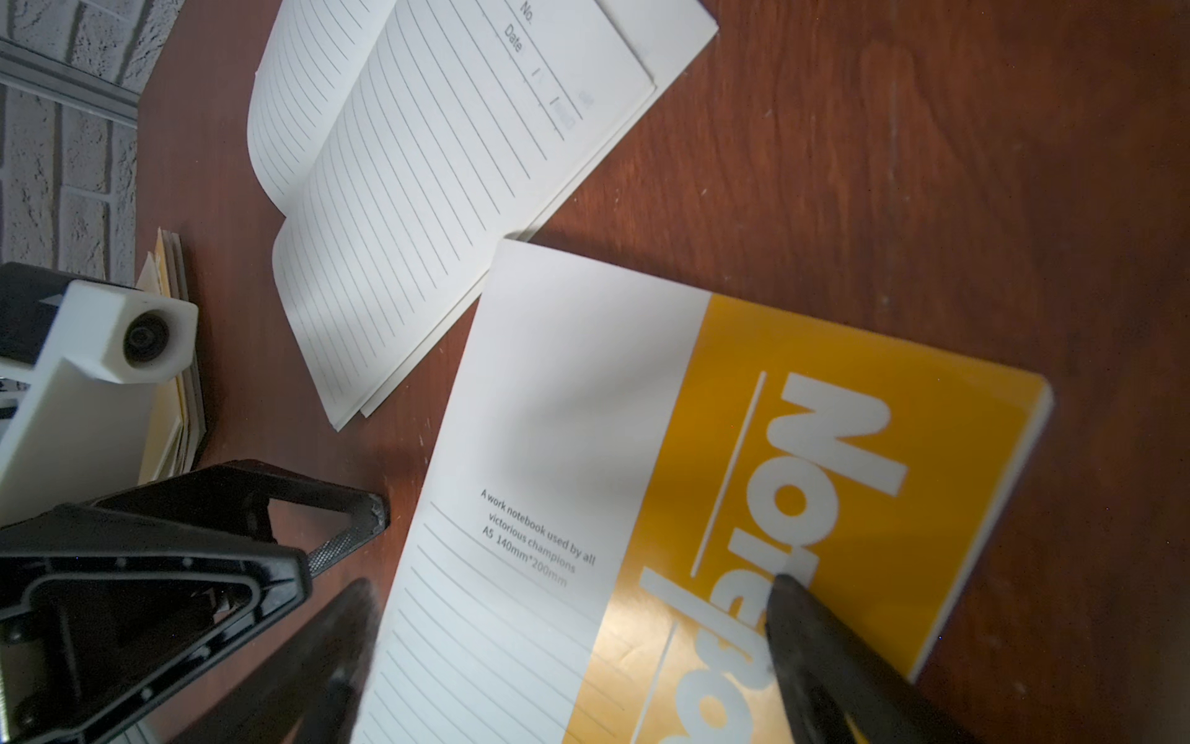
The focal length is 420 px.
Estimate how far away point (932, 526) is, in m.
0.080
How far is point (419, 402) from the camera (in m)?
0.175
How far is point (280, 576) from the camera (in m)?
0.139
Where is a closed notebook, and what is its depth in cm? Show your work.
Position in the image: (581, 398)
Edge pixels: (423, 488), (944, 623)
Span in the image = sqrt((944 - 423)^2 + (623 - 488)^2) = 538 px
True span: about 15.9 cm
Depth = focal length * true span / span in the image = 420 * 15.9 / 538 = 12.4 cm
